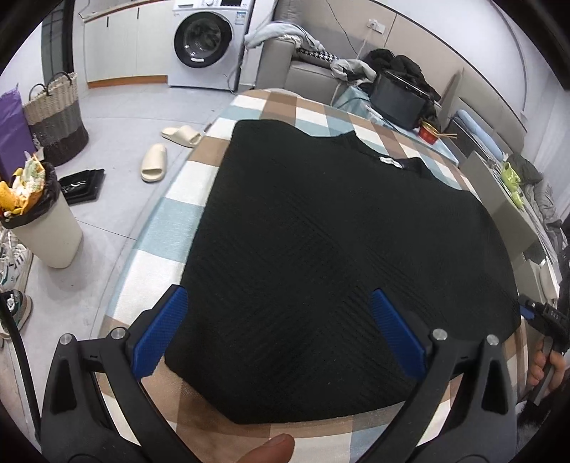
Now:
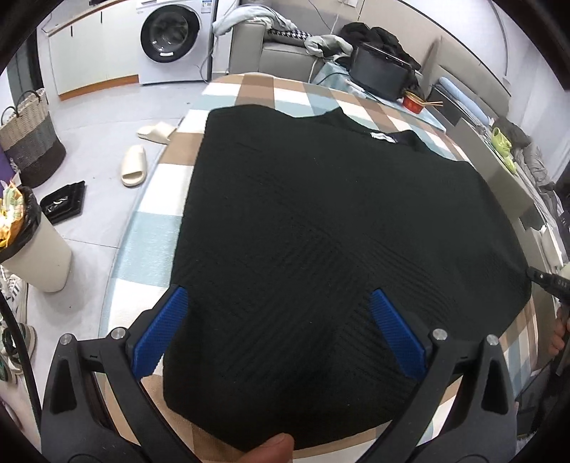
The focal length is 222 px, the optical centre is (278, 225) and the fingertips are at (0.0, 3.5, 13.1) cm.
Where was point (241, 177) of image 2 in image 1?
[258, 178]
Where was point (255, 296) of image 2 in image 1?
[260, 276]
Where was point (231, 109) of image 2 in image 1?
[255, 122]
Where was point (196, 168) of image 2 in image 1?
[220, 169]
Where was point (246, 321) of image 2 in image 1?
[250, 296]
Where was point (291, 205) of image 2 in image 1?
[298, 206]
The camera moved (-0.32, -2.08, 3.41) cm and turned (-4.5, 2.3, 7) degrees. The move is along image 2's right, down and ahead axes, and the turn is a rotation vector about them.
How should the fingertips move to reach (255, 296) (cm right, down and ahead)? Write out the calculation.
Same point in image 1: (260, 276)
Lens distortion: small
Corrected for the turn = (260, 276) rotated by (4.5, -2.3, -7) degrees = (257, 260)
Disparity in y = 260 - 296 = -36 px
Pixels from centre = 260 - 225 = 35 px
Depth = (focal length × move down - pixels from centre × move ahead) / disparity = (222 × (-2.08) - 35 × 3.41) / (-36) = (-461.76 - 119.35) / (-36) = -581.11 / (-36) = 16.1 cm
Right of the camera ≈ -1.8 cm
Down from the camera ≈ 5.4 cm
From the fingertips = (right, down, depth) - fingertips = (-1.8, 5.4, 16.1) - (0.0, 3.5, 13.1) = (-1.8, 1.9, 3.0) cm
Between the fingers? no
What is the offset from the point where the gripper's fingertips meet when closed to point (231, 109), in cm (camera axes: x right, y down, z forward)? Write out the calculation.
Same point in image 1: (255, 122)
Lens distortion: too large to triangulate
Depth ≈ 27.1 cm
Right of the camera ≈ -6.6 cm
Down from the camera ≈ -16.0 cm
From the fingertips = (right, down, depth) - fingertips = (-6.6, -16.0, 27.1) - (0.0, 3.5, 13.1) = (-6.6, -19.5, 14.0) cm
Between the fingers? no
